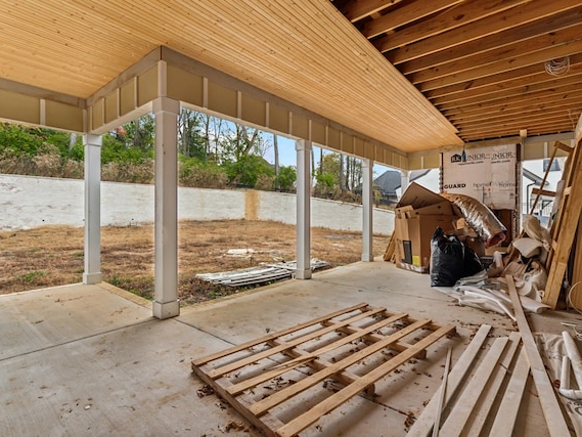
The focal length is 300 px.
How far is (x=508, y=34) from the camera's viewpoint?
128 inches

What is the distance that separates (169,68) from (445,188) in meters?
6.96

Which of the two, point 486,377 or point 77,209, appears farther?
point 77,209

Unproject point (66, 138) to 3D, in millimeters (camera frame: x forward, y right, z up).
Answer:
(9233, -6662, 2379)

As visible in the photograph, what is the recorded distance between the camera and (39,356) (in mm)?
2538

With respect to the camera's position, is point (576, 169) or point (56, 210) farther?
point (56, 210)

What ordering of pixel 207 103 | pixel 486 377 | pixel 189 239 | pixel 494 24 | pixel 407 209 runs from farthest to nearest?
pixel 189 239
pixel 407 209
pixel 207 103
pixel 494 24
pixel 486 377

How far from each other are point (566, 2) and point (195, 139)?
483 inches

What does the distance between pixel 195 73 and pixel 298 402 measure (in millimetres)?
3554

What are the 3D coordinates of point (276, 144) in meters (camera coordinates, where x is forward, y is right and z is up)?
(14.91, -0.68, 3.60)

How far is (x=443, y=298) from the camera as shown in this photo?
4079 millimetres

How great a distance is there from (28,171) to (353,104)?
26.3 ft

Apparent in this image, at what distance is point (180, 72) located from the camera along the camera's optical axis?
3.49m

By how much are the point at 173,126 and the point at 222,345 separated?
238 centimetres

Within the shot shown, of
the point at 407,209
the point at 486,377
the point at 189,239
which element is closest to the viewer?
the point at 486,377

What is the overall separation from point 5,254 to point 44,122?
3.96 metres

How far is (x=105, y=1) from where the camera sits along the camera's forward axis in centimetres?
263

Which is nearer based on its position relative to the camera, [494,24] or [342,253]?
[494,24]

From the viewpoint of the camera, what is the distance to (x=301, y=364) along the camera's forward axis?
217cm

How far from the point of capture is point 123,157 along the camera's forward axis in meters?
10.6

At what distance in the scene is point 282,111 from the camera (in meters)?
4.92

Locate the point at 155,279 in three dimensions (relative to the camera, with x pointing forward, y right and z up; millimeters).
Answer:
(3473, -1519, -692)

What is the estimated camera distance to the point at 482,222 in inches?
221
